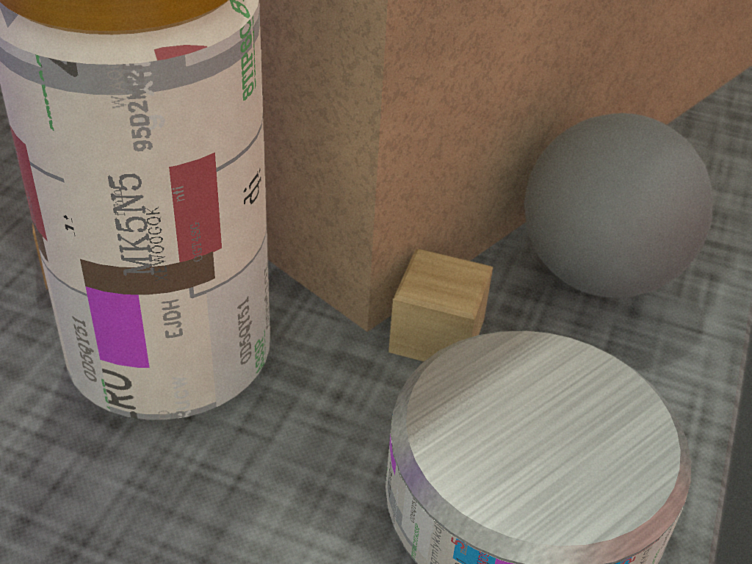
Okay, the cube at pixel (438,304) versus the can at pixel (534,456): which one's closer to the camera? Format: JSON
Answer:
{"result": "can"}
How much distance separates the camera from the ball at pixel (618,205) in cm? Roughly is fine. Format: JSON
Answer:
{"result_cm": 33}
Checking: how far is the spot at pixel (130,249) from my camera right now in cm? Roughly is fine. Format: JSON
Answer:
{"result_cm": 26}
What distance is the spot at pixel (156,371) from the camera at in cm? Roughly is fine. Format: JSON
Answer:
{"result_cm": 30}
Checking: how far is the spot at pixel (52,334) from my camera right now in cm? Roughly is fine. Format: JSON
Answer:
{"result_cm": 34}
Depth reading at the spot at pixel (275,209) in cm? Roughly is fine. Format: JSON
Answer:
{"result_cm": 36}
